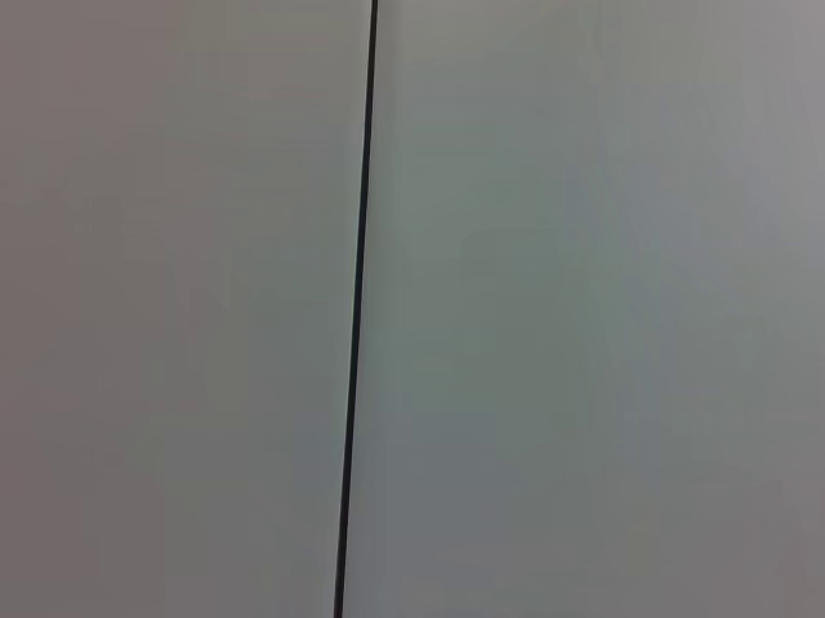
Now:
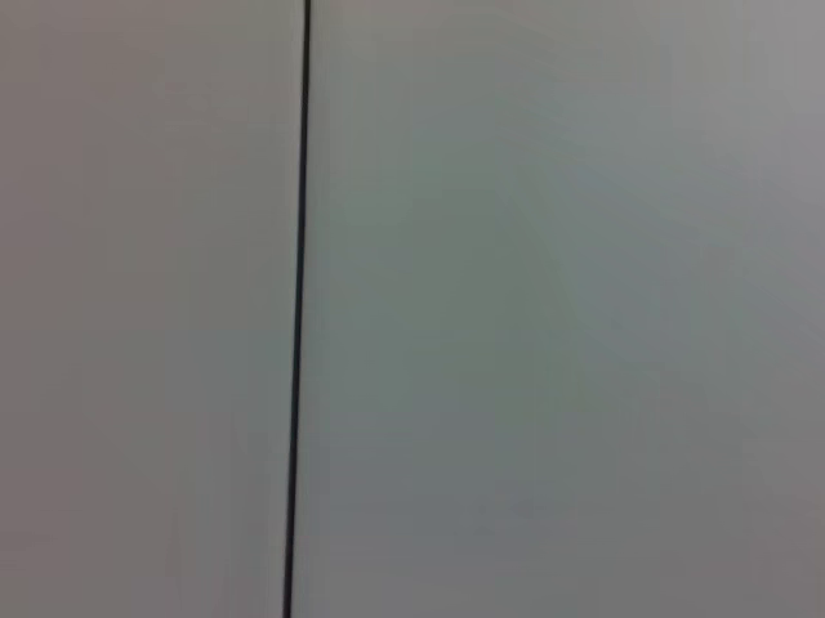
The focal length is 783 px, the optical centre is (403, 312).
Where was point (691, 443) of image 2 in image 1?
[738, 557]
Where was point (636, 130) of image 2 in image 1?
[679, 243]
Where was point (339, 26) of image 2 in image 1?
[397, 141]
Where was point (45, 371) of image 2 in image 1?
[109, 460]
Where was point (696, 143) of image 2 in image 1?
[739, 257]
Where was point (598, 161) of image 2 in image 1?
[643, 272]
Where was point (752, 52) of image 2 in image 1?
[792, 172]
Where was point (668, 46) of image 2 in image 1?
[710, 165]
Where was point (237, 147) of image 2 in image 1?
[299, 251]
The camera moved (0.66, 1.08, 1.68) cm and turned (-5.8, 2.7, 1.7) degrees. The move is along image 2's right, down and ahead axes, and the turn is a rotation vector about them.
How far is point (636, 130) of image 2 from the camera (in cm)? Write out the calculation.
Same point in image 1: (679, 243)
Lens distortion: small
Corrected for the turn = (679, 243) rotated by (5.8, -2.7, -1.7) degrees = (639, 156)
Parallax in y = 156 - 130 = 26 px
Pixels from centre = 156 - 312 = -156 px
Depth = (focal length * move down - pixels from centre * move ahead) / parallax = (783 * 1.08 - (-156) * 1.68) / 26 = (845.64 - (-262.08)) / 26 = 1107.72 / 26 = 42.6 cm
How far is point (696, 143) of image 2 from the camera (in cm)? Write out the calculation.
Same point in image 1: (739, 257)
Lens distortion: small
Corrected for the turn = (739, 257) rotated by (5.8, -2.7, -1.7) degrees = (697, 169)
Parallax in y = 169 - 143 = 26 px
Pixels from centre = 169 - 312 = -143 px
Depth = (focal length * move down - pixels from centre * move ahead) / parallax = (783 * 1.08 - (-143) * 1.68) / 26 = (845.64 - (-240.24)) / 26 = 1085.88 / 26 = 41.8 cm
